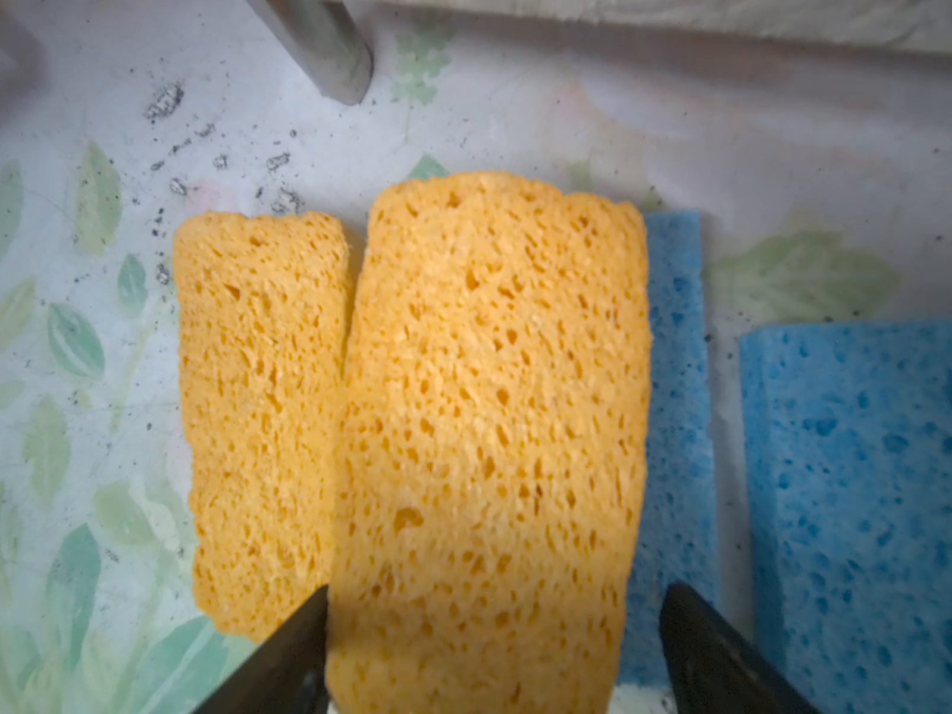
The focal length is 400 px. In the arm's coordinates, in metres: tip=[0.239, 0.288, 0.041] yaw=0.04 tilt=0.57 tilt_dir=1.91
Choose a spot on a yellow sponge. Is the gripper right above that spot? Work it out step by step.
Yellow sponge: pixel (495, 420)
Going straight down, the gripper lands at: (498, 607)
Error right in the picture ≈ 0.003 m
Error up in the picture ≈ 0.042 m
Picture right, in the arm's axes = (cos(yaw), sin(yaw)) = (cos(0.04), sin(0.04)) = (0.999, 0.040)
Picture up, in the arm's axes = (-sin(yaw), cos(yaw)) = (-0.040, 0.999)
Move = error right * picture right + error up * picture up = 0.003 * (0.999, 0.040) + 0.042 * (-0.040, 0.999) = (0.001, 0.042) m
New position = tip + move = (0.239, 0.288) + (0.001, 0.042) = (0.240, 0.330) m
Length of the move = sqrt(0.001^2 + 0.042^2) = 0.042 m
Lined up (within 0.02 m)? 0.042 >= 0.02, so no
